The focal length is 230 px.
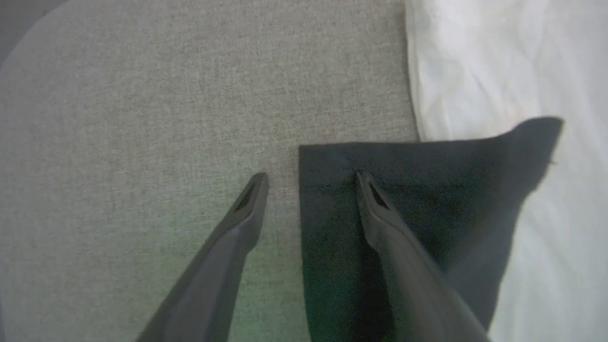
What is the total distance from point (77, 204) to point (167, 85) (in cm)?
9.2

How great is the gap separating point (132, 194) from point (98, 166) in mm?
29

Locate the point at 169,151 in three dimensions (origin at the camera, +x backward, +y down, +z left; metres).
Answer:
(-0.130, -0.006, 0.075)

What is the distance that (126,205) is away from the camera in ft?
0.428

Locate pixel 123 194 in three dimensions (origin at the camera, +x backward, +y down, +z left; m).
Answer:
(-0.131, 0.019, 0.103)

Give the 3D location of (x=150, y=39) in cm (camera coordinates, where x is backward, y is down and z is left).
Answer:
(-13.4, -7.2, 8.9)

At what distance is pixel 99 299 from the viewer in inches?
5.19

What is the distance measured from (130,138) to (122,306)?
0.098 metres

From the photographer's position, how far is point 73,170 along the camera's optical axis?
137mm

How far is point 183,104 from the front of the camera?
5.16 inches

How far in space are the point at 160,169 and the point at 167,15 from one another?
3.57 inches

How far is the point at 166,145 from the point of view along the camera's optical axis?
0.130 meters

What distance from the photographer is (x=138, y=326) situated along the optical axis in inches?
4.97

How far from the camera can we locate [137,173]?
0.131 meters

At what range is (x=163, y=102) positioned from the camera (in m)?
0.132

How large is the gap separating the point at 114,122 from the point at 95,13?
7.7 centimetres

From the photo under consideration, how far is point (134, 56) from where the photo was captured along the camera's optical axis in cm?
13.4

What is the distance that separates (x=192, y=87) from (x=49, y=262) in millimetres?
146
